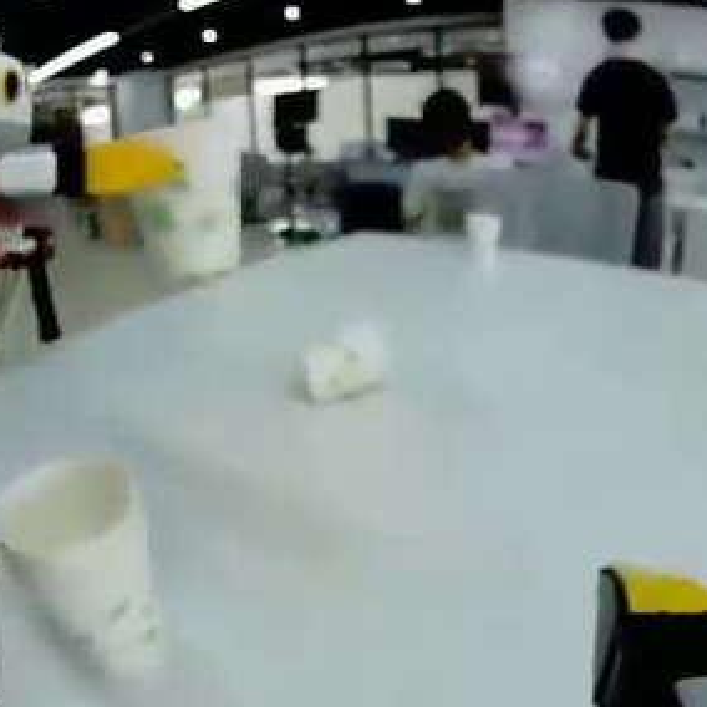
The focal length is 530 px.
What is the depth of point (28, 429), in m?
0.487
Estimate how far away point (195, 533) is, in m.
0.344
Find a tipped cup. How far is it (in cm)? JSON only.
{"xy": [344, 359], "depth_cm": 49.5}
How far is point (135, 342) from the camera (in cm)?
69.9
